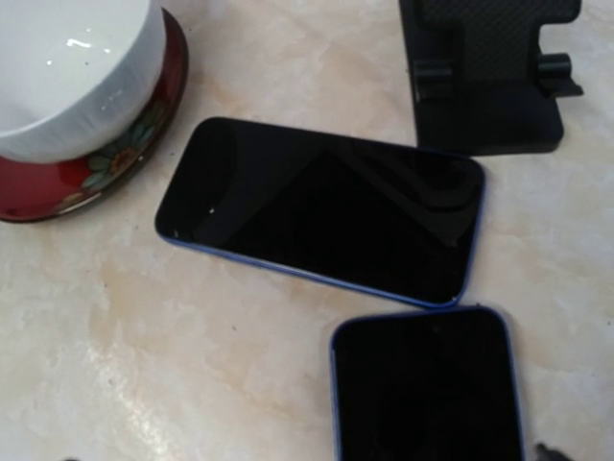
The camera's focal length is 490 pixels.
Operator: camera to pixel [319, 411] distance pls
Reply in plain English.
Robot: Along the camera's viewing axis, pixel [319, 411] is 192 mm out.
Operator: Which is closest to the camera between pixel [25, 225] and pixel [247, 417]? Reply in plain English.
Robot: Between pixel [247, 417] and pixel [25, 225], the nearer to the camera turns out to be pixel [247, 417].
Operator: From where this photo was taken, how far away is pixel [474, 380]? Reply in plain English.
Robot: From the lens, pixel [474, 380] is about 177 mm away.
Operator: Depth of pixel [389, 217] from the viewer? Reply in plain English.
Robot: The distance between the lens and pixel [389, 217] is 209 mm.
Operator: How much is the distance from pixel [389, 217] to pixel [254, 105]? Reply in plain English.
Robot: Straight-line distance, pixel [389, 217] to pixel [254, 105]: 99 mm.
